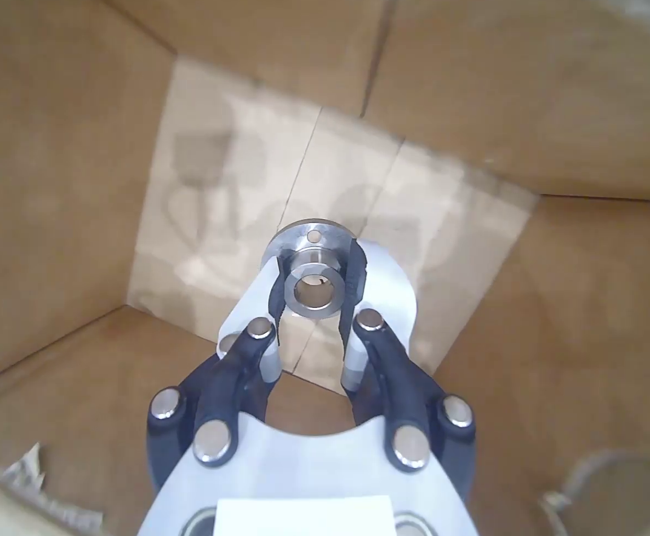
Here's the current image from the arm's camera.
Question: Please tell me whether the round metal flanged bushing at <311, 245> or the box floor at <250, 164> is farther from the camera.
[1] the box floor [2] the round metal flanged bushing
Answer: [1]

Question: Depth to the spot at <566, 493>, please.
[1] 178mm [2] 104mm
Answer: [2]

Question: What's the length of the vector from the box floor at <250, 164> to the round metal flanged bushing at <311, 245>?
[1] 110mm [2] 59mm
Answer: [1]

